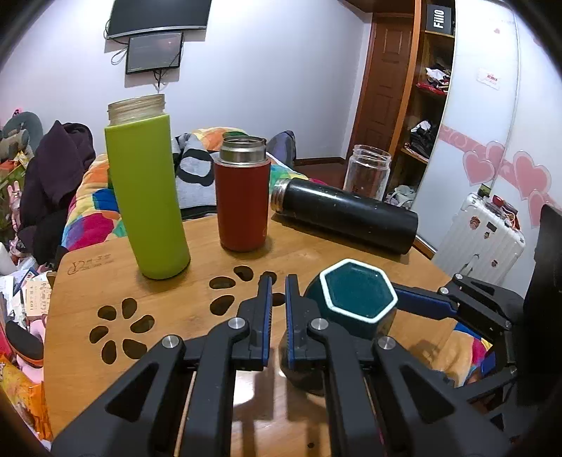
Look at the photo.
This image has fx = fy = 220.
what is distance of the tall green bottle at (147, 197) to the camera
In millimetres, please. Answer in JSON. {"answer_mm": 157}
Determine whether the red flask at (242, 197) is positioned at a distance of less than 300 millimetres from the camera. Answer in JSON. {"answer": true}
Tell me the distance from the viewpoint to the point at (172, 193). In millimetres, please. Answer in JSON. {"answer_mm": 180}
Distance of the cup at (354, 298) from the lens, in millimetres? Answer in JSON. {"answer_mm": 101}
How far from the camera would you say the point at (412, 207) is, in millimetres? Answer in JSON. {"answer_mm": 1317}
What is the direct line distance between the tall green bottle at (147, 197) and the cup at (354, 298), in millimetres? Answer in JSON. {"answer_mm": 172}
